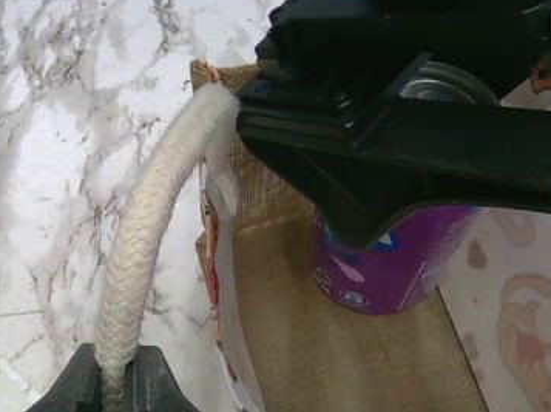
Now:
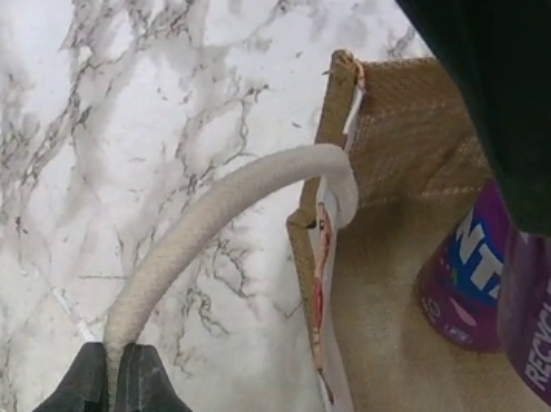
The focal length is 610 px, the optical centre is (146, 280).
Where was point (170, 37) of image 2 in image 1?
[64, 86]
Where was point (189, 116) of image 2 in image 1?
[88, 154]
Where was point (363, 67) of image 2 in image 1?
[218, 71]
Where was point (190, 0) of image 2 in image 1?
[79, 51]
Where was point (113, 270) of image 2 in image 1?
[29, 306]
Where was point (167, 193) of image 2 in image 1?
[74, 226]
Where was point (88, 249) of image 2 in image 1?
[3, 288]
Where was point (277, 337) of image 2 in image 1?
[194, 347]
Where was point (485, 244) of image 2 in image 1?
hidden
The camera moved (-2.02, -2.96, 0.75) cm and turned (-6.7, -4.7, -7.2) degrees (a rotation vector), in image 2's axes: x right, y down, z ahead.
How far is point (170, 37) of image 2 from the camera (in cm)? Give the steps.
Match in image 1: (64, 86)
Lens distortion: small
Corrected for the turn = (64, 86) rotated by (6.7, 4.7, 7.2) degrees = (142, 0)
Disparity in y = 0 - 37 = -37 px
Pixels from centre = 0 - 280 = -280 px
Depth = (focal length × move down - pixels from centre × move ahead) / disparity = (610 × (-2.96) - (-280) × 0.75) / (-37) = (-1805.6 - (-210)) / (-37) = -1595.6 / (-37) = 43.1 cm
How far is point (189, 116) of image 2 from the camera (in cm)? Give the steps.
Match in image 1: (88, 154)
Lens distortion: small
Corrected for the turn = (88, 154) rotated by (6.7, 4.7, 7.2) degrees = (158, 75)
Disparity in y = 75 - 116 = -41 px
Pixels from centre = 75 - 280 = -205 px
Depth = (focal length × move down - pixels from centre × move ahead) / disparity = (610 × (-2.96) - (-205) × 0.75) / (-41) = (-1805.6 - (-153.75)) / (-41) = -1651.85 / (-41) = 40.3 cm
